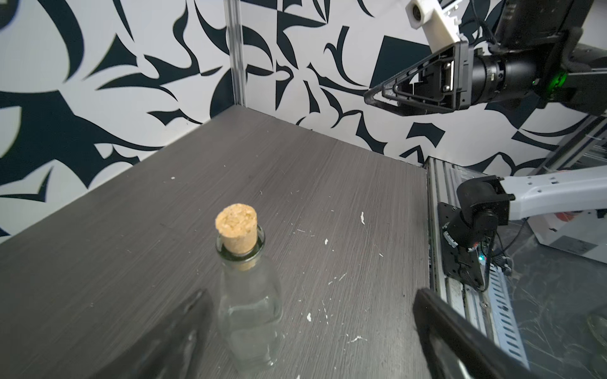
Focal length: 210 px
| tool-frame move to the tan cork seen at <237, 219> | left by 4.6 centimetres / up by 0.6 centimetres / forward by 5.0 centimetres |
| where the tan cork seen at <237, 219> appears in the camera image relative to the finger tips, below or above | above |
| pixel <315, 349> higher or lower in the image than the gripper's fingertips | lower |
